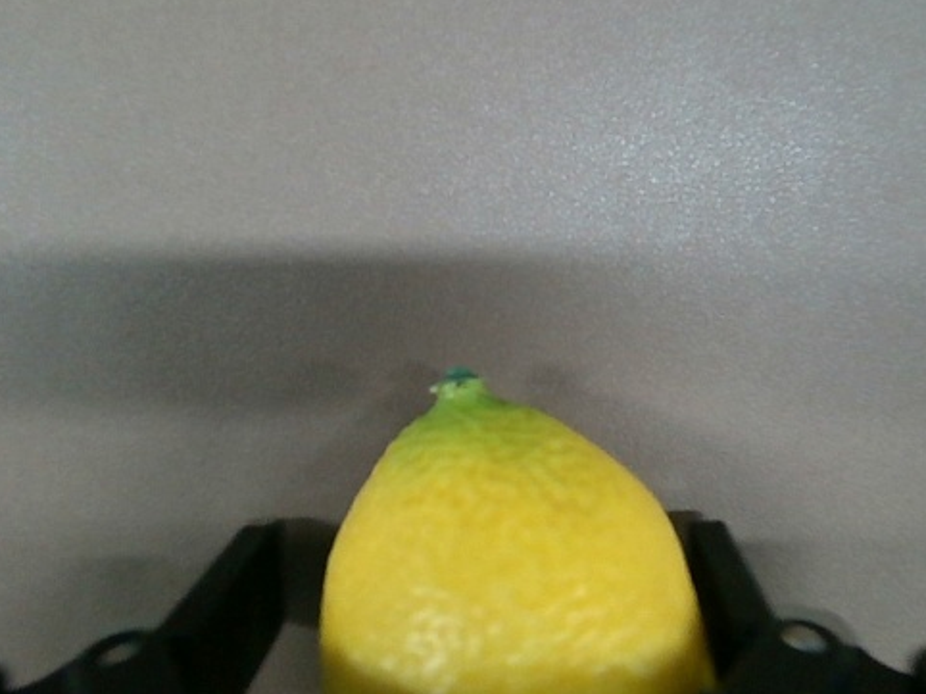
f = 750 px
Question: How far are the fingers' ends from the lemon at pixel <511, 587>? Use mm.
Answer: 69 millimeters

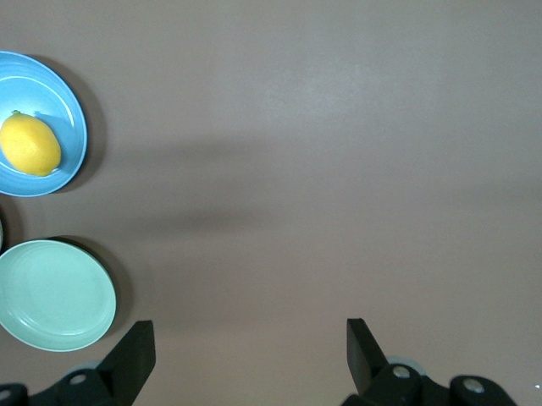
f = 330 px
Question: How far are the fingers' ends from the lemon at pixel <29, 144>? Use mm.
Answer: 426 millimeters

